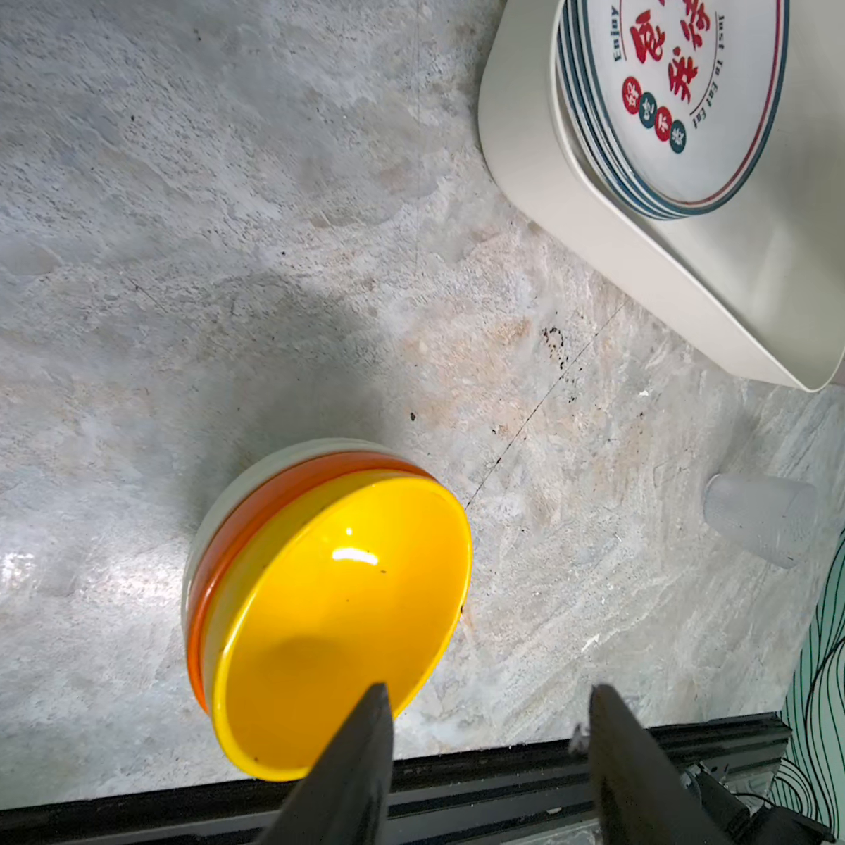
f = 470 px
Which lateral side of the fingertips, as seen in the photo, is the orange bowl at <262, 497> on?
Left.
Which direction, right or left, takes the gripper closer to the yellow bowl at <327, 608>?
Left.
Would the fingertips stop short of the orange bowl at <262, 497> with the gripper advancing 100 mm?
No.
